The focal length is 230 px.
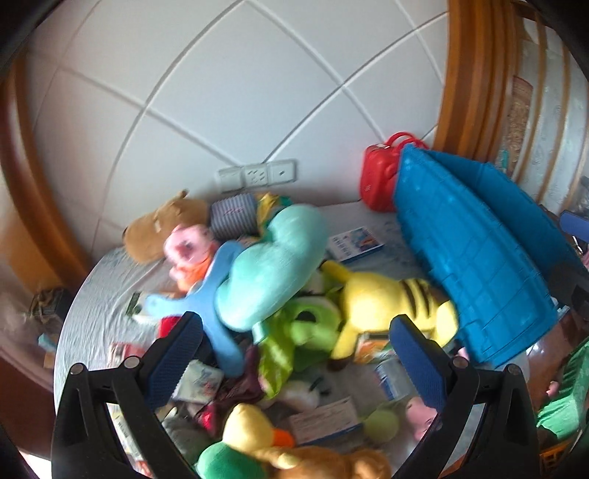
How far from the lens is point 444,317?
0.37 metres

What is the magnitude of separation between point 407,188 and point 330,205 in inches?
12.86

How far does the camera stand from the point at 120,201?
1.949ft

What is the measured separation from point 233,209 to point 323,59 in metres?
0.54

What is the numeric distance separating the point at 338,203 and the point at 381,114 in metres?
0.40

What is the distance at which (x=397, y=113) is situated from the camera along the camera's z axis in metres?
0.68

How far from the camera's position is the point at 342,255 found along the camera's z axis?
2.034 ft

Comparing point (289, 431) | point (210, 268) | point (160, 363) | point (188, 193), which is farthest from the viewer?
point (188, 193)

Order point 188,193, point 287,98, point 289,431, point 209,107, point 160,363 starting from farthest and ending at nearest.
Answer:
point 188,193 → point 287,98 → point 209,107 → point 289,431 → point 160,363

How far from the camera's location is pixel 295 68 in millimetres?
505

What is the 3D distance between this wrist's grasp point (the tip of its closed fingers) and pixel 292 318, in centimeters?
25.8

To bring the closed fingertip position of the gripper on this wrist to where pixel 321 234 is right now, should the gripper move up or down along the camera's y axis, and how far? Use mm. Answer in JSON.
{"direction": "up", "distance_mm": 60}

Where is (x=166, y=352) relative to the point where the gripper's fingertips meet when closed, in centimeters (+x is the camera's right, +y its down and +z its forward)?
(-5.1, 0.7, -5.7)

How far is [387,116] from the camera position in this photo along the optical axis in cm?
68.2

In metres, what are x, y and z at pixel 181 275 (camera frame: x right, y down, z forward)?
(-0.255, 0.060, 0.467)

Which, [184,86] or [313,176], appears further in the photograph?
[313,176]

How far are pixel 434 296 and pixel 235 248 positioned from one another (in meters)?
0.42

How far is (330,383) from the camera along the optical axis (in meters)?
0.39

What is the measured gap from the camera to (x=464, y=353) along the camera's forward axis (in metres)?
0.34

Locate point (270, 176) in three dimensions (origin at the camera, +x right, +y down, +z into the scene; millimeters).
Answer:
(-78, -243, 726)

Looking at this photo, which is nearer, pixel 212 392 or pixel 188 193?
pixel 212 392

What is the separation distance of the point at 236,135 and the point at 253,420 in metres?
0.70

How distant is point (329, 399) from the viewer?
1.189ft

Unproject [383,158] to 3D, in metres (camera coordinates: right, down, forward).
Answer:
(0.290, -0.295, 0.652)

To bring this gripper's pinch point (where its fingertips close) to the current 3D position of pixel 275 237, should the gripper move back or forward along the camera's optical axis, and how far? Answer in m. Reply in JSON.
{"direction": "forward", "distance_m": 0.233}

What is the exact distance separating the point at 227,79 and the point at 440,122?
2.617ft

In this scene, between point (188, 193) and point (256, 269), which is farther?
point (188, 193)
